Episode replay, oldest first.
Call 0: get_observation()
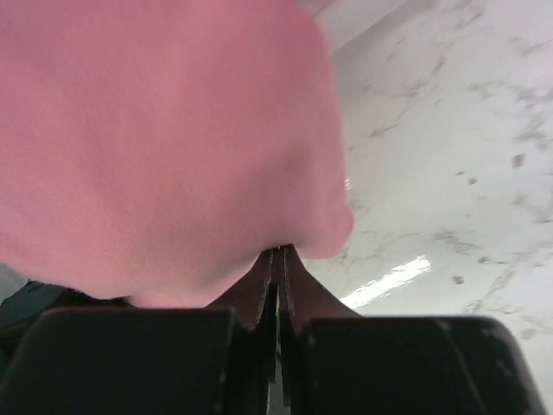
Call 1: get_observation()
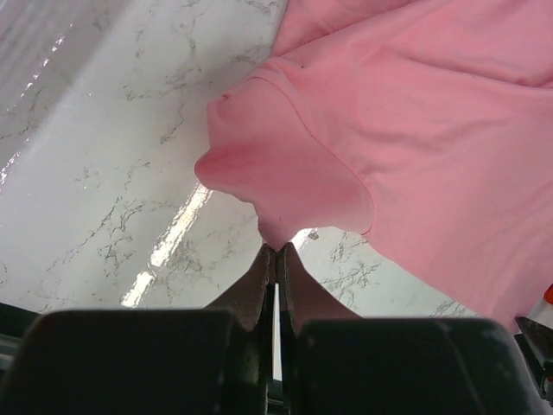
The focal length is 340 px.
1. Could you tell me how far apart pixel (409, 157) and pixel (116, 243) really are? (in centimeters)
25.2 cm.
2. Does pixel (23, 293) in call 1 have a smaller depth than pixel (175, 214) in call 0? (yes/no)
No.
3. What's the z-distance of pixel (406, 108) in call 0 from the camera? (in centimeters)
23.0 cm.
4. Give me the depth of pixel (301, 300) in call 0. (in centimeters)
8.4 cm.
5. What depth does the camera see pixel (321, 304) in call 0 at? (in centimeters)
8.1 cm.
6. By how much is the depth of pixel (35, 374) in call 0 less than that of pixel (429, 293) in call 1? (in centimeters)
36.1 cm.
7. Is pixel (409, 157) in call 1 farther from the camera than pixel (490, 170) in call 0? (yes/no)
Yes.
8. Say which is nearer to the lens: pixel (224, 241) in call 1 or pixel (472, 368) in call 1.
Pixel (472, 368) in call 1.
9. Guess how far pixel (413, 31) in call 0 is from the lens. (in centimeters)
21.3 cm.
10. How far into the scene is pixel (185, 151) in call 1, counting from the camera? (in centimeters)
22.5 cm.
